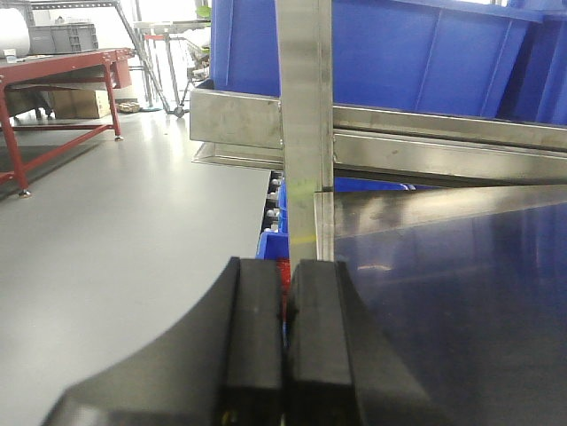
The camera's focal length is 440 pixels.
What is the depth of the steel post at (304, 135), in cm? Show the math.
Real span ≈ 6.0 cm
Edge pixels: (282, 136), (331, 135)
Span in pixels = √((331 − 282)² + (136 − 135)²) = 49 px
Depth = focal length × real span / span in pixels = 440 × 6.0 / 49 = 53.9 cm
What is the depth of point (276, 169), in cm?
58.9
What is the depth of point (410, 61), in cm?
64.0
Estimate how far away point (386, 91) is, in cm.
65.7
